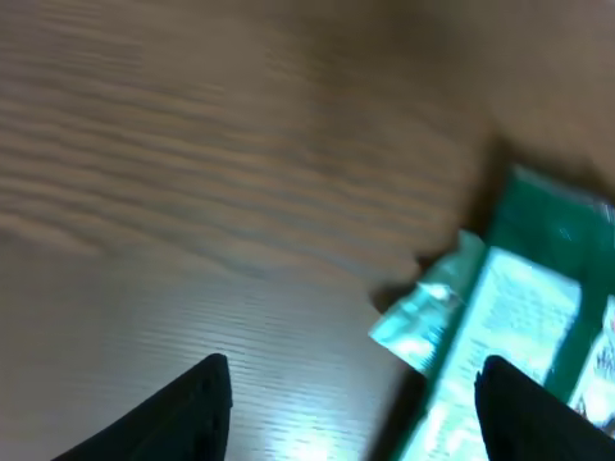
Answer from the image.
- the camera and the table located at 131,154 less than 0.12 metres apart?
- no
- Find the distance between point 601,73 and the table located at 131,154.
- approx 278 millimetres
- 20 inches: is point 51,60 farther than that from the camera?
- no
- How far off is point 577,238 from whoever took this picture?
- Its depth is about 199 millimetres.
